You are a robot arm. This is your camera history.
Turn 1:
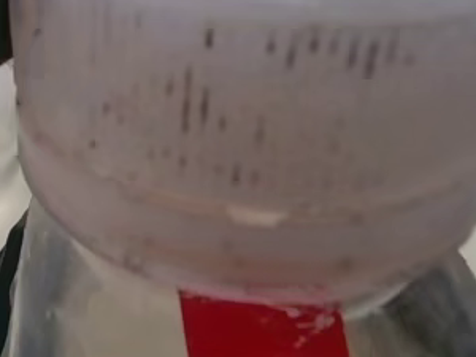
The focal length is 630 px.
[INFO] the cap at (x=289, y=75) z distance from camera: 6.2 centimetres
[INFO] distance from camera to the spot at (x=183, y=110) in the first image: 6.1 centimetres
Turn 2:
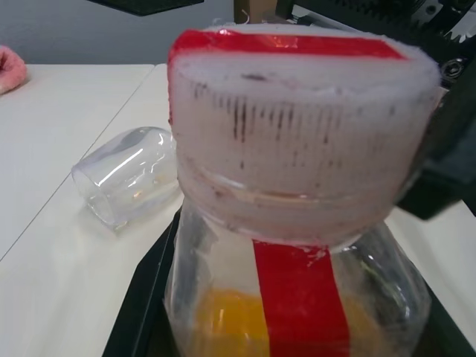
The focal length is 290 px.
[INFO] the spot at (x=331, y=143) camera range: 6.9 centimetres
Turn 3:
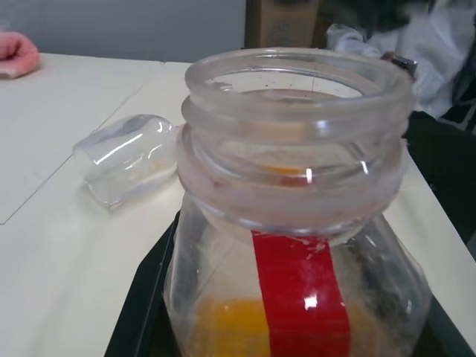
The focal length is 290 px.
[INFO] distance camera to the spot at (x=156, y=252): 7.5 centimetres
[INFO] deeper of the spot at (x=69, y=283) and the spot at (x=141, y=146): the spot at (x=141, y=146)
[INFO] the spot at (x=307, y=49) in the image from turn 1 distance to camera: 6.1 centimetres
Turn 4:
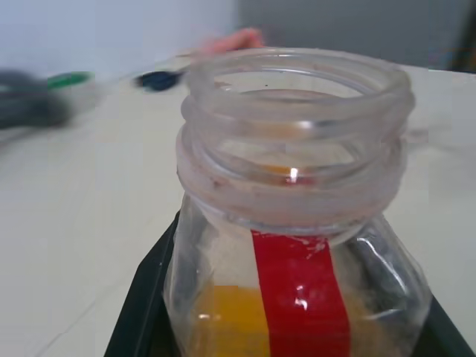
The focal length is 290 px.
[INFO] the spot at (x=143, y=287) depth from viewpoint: 6.7 centimetres
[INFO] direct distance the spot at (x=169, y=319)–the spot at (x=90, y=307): 18.0 centimetres
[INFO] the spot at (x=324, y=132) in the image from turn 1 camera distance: 6.5 centimetres
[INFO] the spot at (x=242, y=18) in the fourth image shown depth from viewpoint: 90.0 centimetres
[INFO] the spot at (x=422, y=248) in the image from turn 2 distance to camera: 23.4 centimetres
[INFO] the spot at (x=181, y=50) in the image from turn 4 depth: 78.1 centimetres
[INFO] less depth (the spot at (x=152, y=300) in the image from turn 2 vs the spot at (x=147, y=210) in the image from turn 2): the spot at (x=152, y=300) in the image from turn 2
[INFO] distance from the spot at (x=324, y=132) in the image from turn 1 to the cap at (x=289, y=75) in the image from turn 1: 0.7 centimetres
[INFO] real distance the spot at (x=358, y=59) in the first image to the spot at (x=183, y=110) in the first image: 1.7 centimetres
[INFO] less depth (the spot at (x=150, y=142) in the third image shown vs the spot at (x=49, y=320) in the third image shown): the spot at (x=49, y=320) in the third image shown
